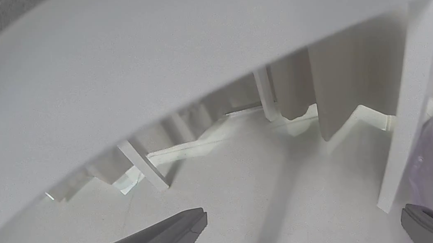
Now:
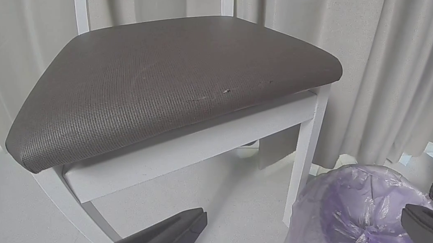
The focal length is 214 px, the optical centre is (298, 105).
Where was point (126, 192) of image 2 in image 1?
[160, 211]
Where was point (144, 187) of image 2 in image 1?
[181, 199]
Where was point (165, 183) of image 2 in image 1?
[206, 187]
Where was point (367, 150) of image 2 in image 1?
out of view
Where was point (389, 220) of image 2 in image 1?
out of view
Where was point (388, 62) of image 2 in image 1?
out of view
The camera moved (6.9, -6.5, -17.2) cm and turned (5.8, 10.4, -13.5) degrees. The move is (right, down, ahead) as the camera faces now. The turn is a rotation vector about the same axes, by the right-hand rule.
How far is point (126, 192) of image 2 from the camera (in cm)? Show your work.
Match in image 1: (160, 211)
Lens distortion: too large to triangulate
Depth ≈ 47.8 cm
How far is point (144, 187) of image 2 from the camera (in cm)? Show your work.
Match in image 1: (181, 199)
Lens distortion: too large to triangulate
Depth ≈ 51.0 cm
